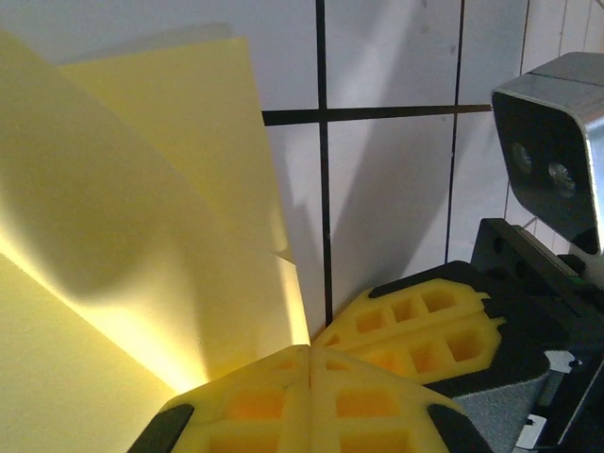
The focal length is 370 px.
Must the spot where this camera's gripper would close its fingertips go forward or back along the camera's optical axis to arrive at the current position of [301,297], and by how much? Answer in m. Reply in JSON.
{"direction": "forward", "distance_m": 0.030}

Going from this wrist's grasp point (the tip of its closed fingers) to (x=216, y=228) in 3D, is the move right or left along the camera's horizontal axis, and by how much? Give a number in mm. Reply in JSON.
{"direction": "left", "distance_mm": 22}

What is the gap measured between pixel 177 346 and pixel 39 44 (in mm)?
68

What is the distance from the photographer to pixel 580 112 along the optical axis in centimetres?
8.2

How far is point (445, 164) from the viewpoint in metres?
0.186

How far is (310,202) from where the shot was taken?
0.390 ft

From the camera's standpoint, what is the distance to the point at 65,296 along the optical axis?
72mm

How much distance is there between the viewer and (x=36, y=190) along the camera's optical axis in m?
0.065

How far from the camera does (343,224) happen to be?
0.437ft

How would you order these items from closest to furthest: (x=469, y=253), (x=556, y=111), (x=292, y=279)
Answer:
1. (x=556, y=111)
2. (x=292, y=279)
3. (x=469, y=253)

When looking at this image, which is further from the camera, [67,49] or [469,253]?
[469,253]

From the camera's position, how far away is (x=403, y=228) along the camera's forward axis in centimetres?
16.6

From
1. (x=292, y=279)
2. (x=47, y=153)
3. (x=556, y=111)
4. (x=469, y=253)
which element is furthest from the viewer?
(x=469, y=253)

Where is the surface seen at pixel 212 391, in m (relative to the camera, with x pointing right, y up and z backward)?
(-0.016, -0.030, -0.069)

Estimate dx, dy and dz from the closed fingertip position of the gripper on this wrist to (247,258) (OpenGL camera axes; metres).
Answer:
(-0.016, 0.026, -0.010)

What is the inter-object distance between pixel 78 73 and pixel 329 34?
0.240 ft

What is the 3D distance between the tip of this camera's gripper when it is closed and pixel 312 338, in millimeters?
39

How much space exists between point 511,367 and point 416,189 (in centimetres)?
9.0

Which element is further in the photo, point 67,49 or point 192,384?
point 192,384

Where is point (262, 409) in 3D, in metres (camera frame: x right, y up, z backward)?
(-0.007, -0.036, -0.074)

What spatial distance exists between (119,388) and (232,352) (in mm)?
30

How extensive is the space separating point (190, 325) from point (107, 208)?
3.5cm

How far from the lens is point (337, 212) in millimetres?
129

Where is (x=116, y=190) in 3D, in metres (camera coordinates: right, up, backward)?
(-0.037, 0.008, -0.075)

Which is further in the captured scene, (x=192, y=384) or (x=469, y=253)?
(x=469, y=253)

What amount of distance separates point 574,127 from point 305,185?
69mm

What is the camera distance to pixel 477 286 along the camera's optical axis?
12.4cm
